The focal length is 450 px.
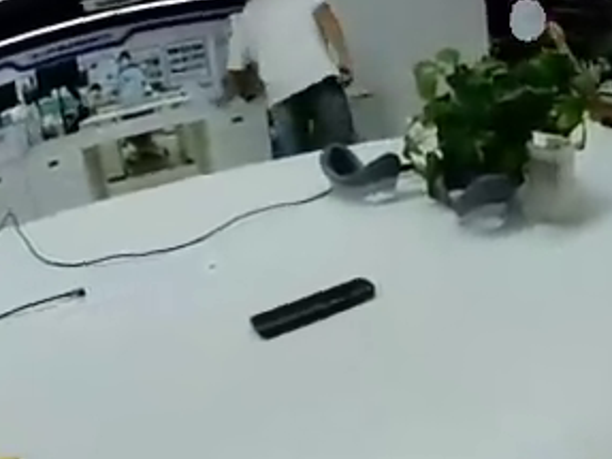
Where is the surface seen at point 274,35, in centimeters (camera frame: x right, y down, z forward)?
(-14.8, -96.3, 209.0)

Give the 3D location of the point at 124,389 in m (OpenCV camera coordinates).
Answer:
(-0.179, 0.159, 0.403)

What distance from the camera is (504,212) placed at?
70.2 centimetres

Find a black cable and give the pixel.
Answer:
(82, 263)

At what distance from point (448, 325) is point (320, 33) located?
1.960m

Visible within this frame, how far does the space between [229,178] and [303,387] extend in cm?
79.3

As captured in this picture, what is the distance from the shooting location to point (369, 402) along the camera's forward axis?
1.188ft

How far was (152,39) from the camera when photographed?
14.815 ft

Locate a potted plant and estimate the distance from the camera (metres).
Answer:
(500, 114), 0.674 metres

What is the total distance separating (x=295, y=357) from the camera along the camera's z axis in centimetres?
43.2

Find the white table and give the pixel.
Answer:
[212, 423]

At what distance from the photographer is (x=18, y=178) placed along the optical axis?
2209mm

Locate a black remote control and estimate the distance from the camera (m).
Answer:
[312,308], 0.498 m

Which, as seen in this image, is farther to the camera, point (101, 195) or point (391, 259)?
point (101, 195)

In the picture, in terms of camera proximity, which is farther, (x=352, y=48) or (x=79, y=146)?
(x=352, y=48)

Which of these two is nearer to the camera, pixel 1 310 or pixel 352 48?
pixel 1 310

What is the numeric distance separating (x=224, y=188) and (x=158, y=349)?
599 millimetres

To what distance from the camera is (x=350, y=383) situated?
38.8 centimetres

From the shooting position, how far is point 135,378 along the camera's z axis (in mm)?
418

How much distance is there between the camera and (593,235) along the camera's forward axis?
1.940ft

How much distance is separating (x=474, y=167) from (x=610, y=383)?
1.513 feet
